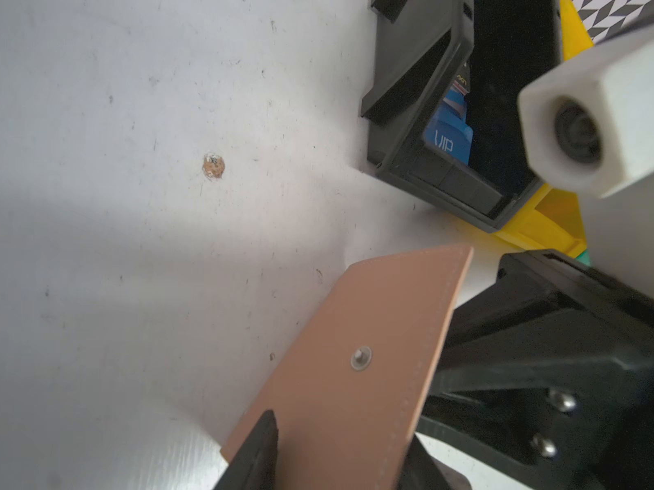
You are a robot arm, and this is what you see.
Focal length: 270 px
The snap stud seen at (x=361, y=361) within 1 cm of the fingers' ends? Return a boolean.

false

